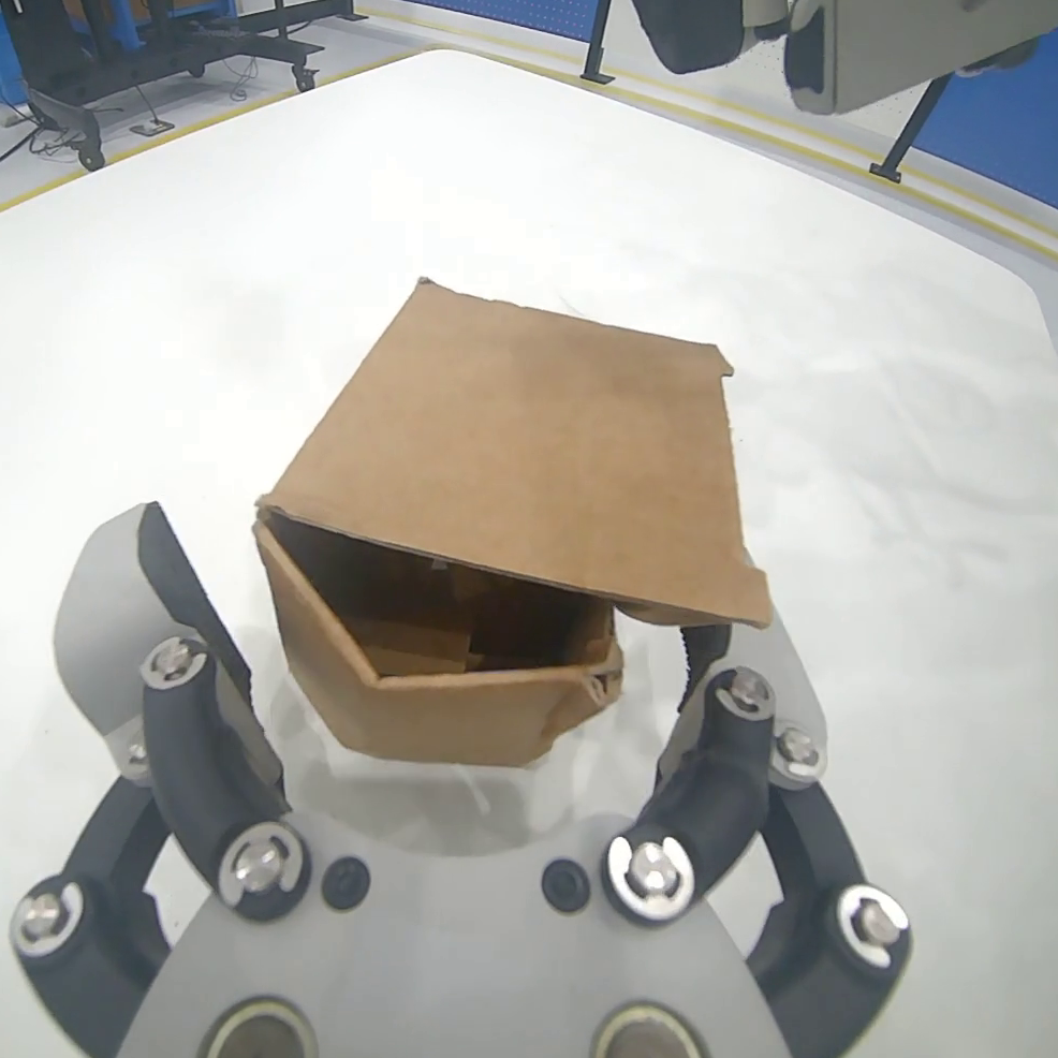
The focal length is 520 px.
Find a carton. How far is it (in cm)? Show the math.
Position in the image: (513, 475)
Edge pixels: (262, 558), (734, 479)
Size in the image = sqrt((734 - 262)^2 + (558 - 479)^2) = 479 px
Physical size ≈ 8.7 cm
Distance from the camera = focal length * physical size / size in the image = 520 * 8.7 / 479 = 9.4 cm
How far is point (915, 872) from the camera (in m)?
0.139
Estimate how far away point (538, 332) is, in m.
0.124
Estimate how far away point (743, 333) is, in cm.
28.1
